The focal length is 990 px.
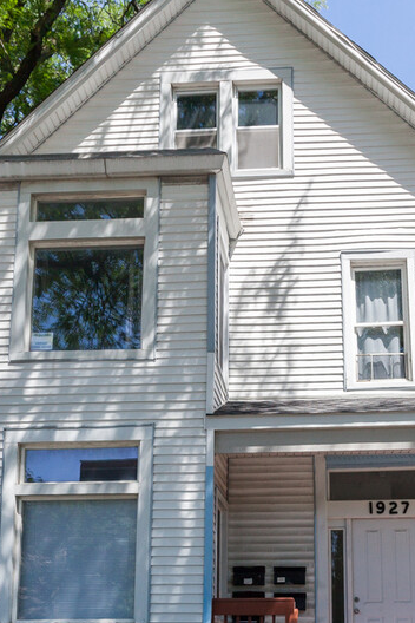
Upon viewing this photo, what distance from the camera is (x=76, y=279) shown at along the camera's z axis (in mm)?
11555

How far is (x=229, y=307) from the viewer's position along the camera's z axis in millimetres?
13042

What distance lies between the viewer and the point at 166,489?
10531 millimetres

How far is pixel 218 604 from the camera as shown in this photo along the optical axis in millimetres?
10245

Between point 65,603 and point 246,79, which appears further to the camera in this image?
point 246,79

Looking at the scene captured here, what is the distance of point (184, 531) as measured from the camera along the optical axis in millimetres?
10357

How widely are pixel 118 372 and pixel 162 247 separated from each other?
5.08ft

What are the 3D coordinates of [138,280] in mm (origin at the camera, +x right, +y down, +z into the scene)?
(-794, -353, 11475)

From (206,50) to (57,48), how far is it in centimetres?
469

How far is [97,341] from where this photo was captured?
37.0 ft

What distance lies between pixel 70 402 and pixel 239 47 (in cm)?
598

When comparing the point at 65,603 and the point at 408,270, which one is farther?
the point at 408,270

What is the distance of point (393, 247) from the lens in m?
13.0

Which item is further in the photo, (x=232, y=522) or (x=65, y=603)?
(x=232, y=522)

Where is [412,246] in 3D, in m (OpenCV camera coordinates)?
(2.65, -0.84, 12.99)

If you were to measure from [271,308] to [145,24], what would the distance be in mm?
4340

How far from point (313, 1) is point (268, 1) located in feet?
27.0

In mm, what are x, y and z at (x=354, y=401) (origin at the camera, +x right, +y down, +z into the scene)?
(1768, 1087, 11900)

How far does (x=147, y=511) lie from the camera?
10.4 m

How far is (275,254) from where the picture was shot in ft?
43.3

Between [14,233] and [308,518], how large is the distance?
16.5ft
